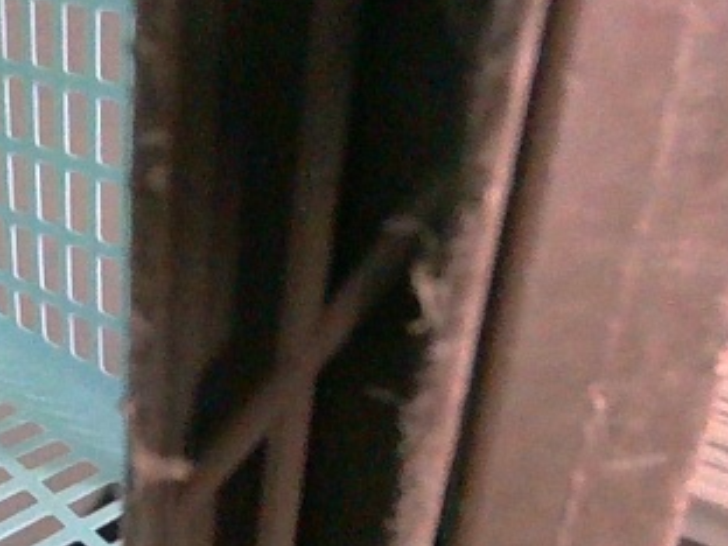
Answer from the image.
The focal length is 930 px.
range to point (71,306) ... 33.6 centimeters.
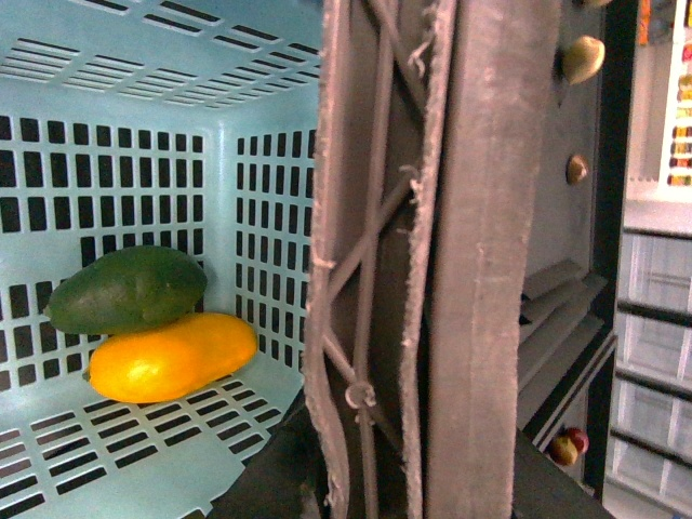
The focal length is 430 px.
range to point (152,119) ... 29.3 centimeters.
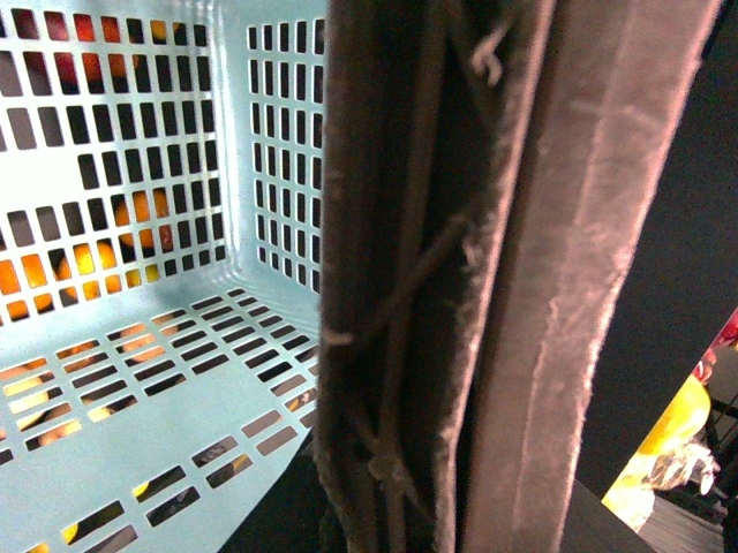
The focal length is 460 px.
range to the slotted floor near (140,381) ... 27.0 centimeters.
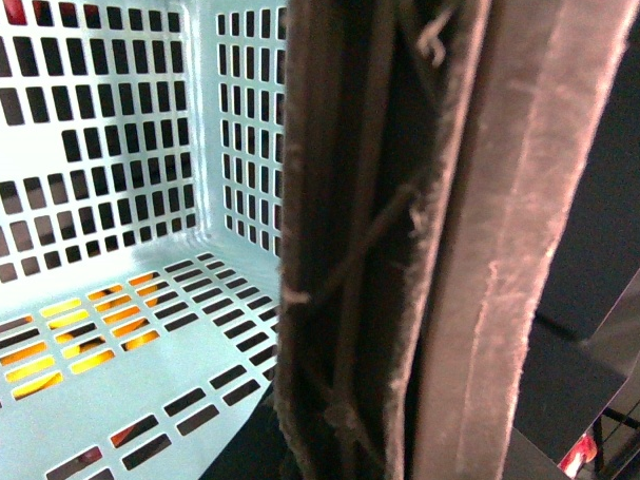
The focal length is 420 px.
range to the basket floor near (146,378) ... 24.4 centimeters.
